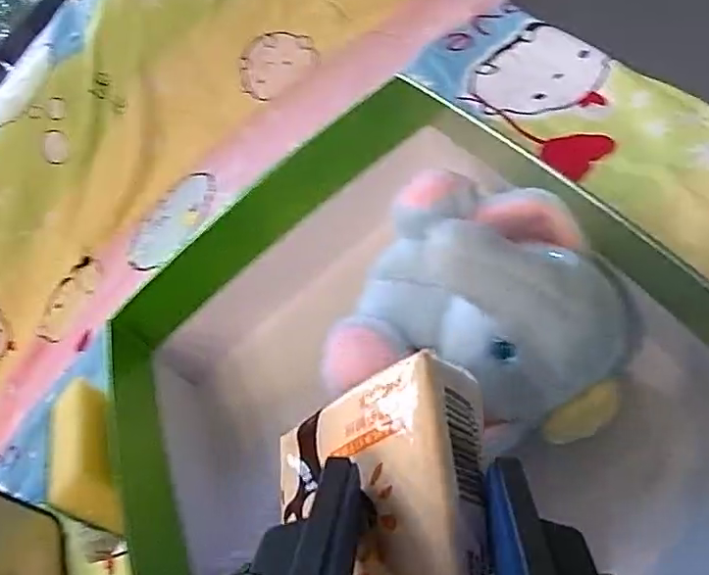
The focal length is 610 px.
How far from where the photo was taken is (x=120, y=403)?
0.26m

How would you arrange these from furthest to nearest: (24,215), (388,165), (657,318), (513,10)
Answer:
1. (24,215)
2. (513,10)
3. (388,165)
4. (657,318)

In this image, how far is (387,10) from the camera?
52.4cm

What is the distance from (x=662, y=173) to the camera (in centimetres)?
25.7

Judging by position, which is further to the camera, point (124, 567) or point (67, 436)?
point (124, 567)

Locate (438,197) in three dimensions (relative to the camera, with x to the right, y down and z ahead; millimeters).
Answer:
(30, -32, 212)

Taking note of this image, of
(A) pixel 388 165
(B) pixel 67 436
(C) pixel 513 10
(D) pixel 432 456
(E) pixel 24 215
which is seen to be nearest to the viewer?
(D) pixel 432 456

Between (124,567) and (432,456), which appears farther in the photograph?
(124,567)

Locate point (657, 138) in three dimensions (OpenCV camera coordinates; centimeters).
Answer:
(15.0, -7.8, 27.1)

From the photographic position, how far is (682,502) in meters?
0.17

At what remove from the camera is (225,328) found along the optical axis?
1.089 ft

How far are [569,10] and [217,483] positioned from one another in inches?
15.29

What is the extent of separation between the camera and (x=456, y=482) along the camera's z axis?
0.369 ft

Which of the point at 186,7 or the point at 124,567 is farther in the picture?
the point at 186,7

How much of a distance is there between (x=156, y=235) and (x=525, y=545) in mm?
467

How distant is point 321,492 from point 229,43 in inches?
20.66

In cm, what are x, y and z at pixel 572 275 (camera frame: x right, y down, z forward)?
(6.5, -0.4, 17.4)

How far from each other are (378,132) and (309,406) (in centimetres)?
14.0

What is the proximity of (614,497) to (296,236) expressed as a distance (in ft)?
0.67

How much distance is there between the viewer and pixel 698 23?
31.2 centimetres

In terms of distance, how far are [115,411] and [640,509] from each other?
216 millimetres

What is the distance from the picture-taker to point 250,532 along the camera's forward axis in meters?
0.26

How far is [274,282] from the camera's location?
328mm
